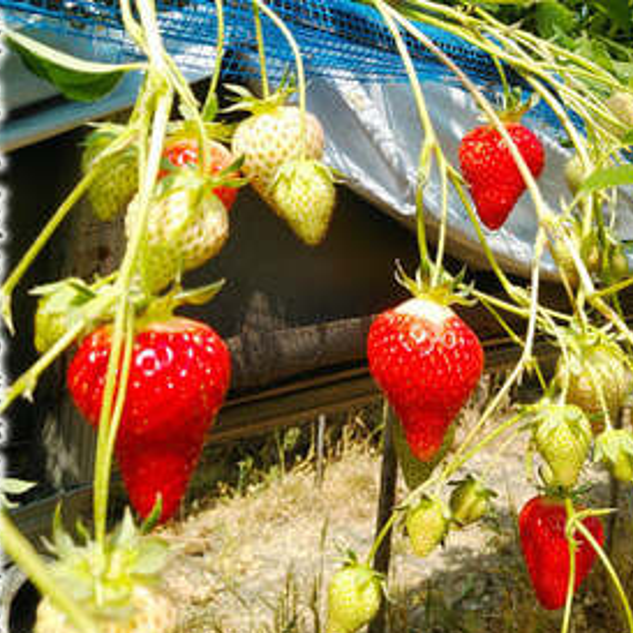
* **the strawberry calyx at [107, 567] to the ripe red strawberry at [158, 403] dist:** 54 mm.
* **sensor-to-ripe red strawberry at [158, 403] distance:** 336 mm.
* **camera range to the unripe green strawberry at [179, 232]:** 314 mm.
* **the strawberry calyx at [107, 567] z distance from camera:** 297 mm.
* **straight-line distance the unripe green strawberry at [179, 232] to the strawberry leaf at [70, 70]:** 73 mm.
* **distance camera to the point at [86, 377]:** 331 mm.
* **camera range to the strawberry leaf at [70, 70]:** 353 mm.
